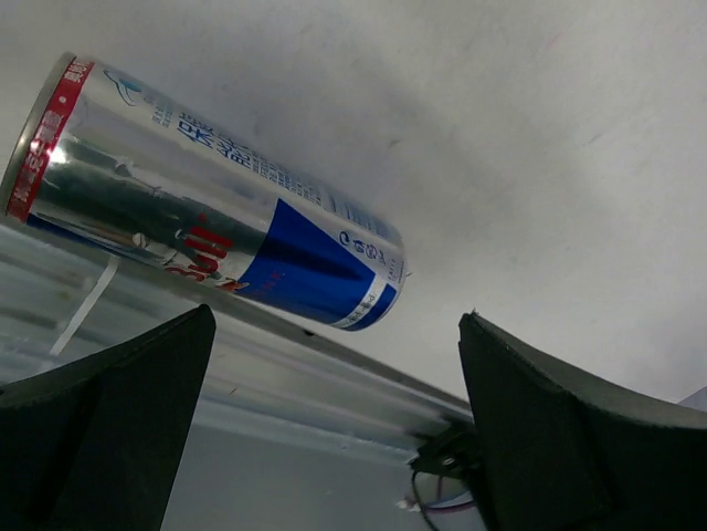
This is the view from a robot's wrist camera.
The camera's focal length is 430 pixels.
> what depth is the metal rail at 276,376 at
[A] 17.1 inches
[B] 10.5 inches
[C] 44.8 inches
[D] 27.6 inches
[B]
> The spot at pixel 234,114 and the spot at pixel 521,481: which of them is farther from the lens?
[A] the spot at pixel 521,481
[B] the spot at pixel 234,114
[B]
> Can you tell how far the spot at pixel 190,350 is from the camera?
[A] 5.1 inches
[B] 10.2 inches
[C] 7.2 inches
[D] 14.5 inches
[A]
